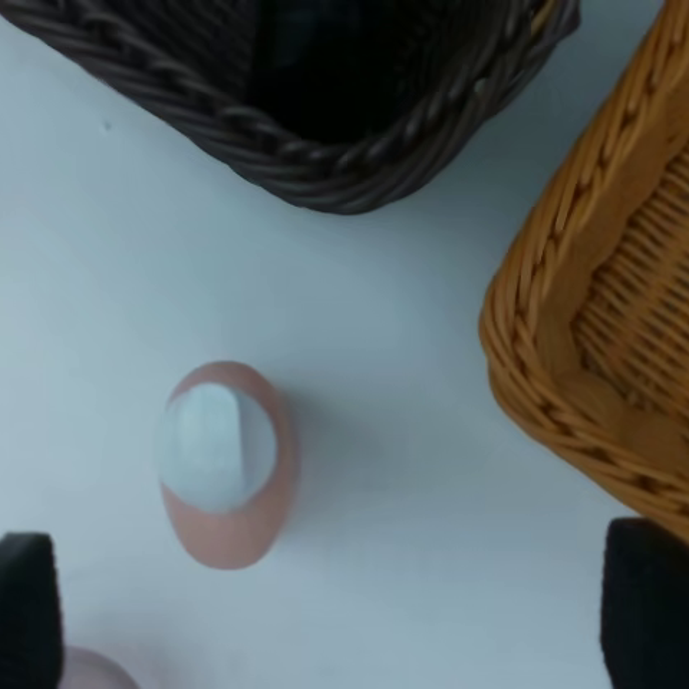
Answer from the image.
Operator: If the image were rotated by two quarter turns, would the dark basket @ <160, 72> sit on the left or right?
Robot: right
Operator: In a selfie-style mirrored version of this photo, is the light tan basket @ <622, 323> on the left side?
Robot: yes
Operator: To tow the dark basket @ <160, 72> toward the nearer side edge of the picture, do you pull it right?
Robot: no
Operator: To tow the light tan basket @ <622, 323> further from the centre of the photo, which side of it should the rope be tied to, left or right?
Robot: right
